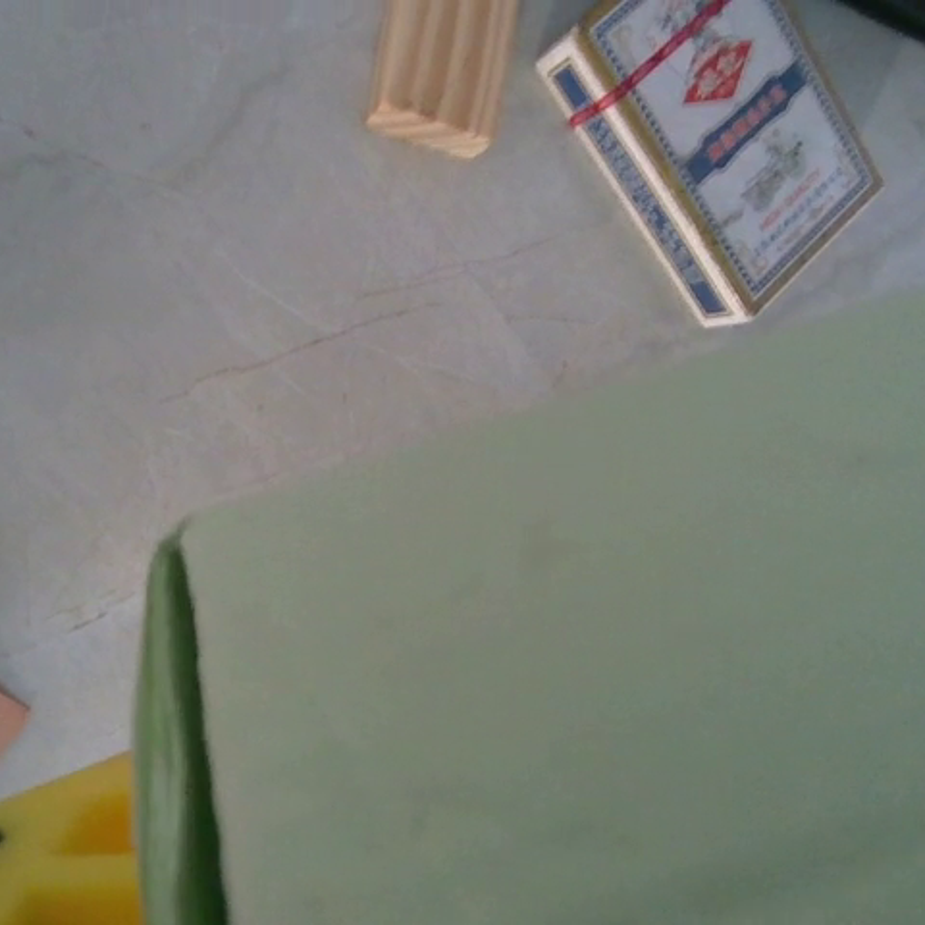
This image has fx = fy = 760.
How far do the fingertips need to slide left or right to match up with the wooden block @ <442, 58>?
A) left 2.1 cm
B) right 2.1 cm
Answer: B)
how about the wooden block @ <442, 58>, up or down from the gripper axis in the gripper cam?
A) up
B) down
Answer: A)
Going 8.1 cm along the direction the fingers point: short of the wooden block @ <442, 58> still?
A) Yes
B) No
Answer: A)
